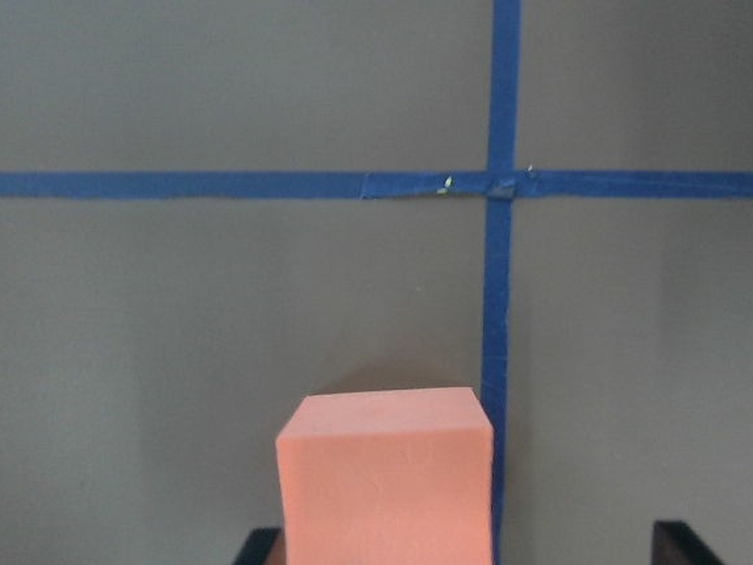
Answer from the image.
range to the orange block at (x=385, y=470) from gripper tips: 2.8cm
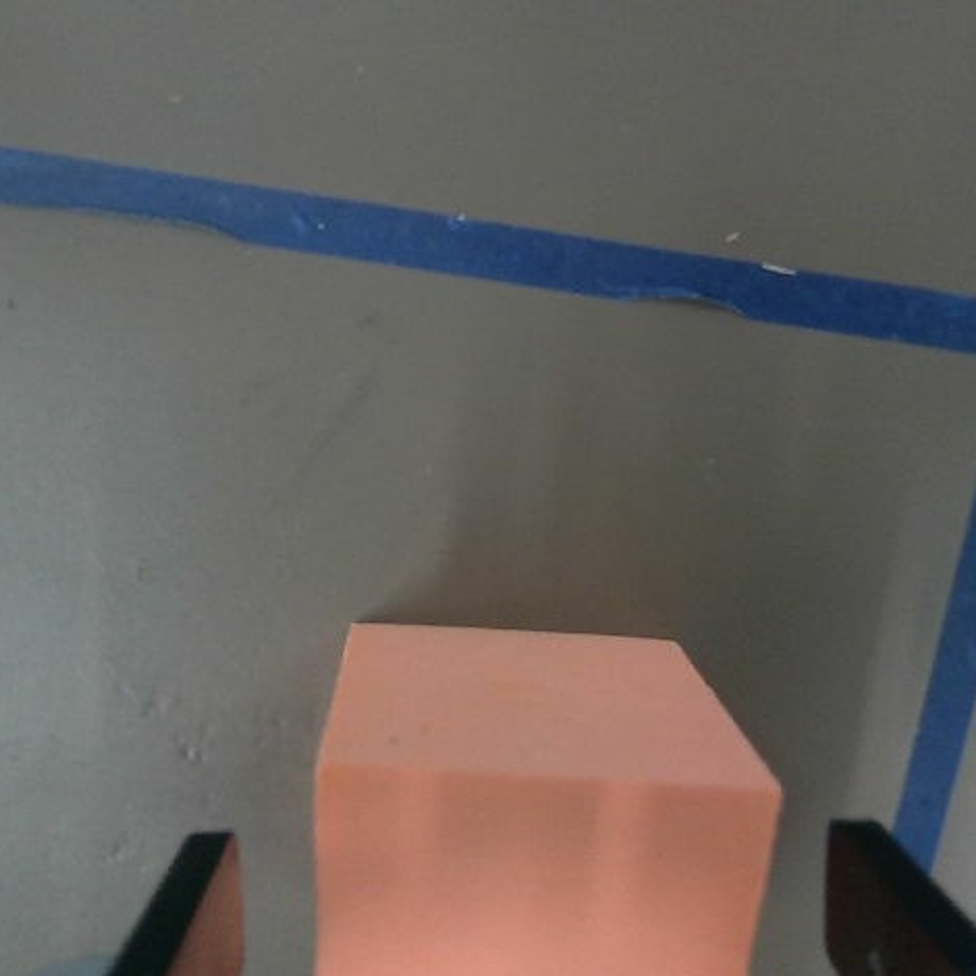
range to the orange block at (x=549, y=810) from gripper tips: 3.8cm
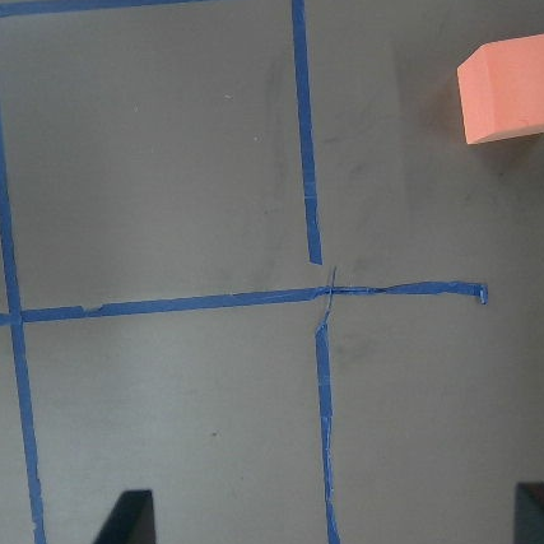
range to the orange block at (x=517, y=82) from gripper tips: 34.7cm
